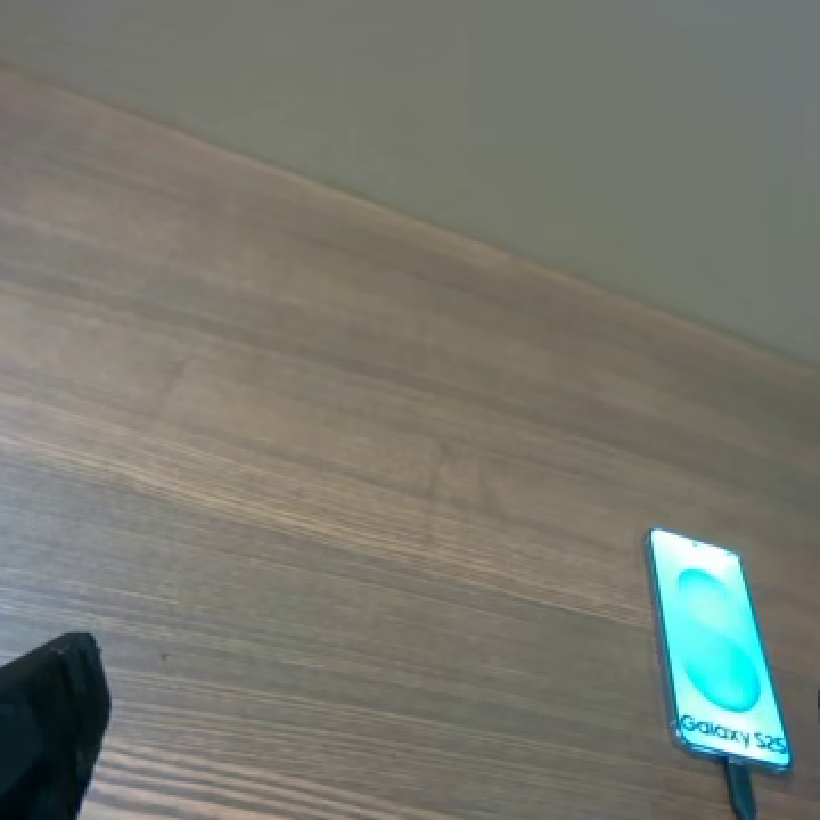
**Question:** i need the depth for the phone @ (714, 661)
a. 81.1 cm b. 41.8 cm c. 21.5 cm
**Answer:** b

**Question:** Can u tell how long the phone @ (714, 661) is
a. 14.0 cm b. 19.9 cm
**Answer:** a

